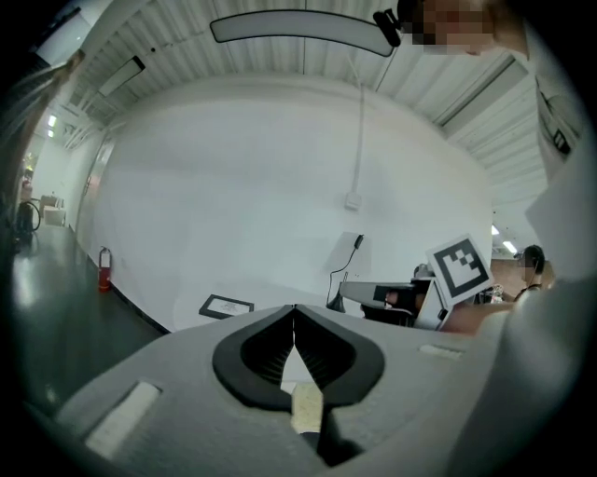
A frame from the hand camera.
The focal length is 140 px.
**what is distance between the spot at (248, 223) and the spot at (357, 253)
Give it in cm. Don't use digits.**
Sixty-one centimetres.

**whats closer to the camera the spot at (364, 296) or the spot at (357, 253)**
The spot at (364, 296).

**Please report the distance between the lens and the spot at (318, 177). Give it in cm. Don't use digits.**
Eighty-two centimetres.

**distance camera the spot at (248, 223)
Give it in cm. Don't use digits.**
Eighty centimetres.

**Which one is deeper in the image, the spot at (342, 289) or the spot at (337, 209)?**
The spot at (337, 209).

**Distance of the spot at (364, 296) relative to the spot at (342, 289), in cm? Don't use digits.**
Four centimetres.

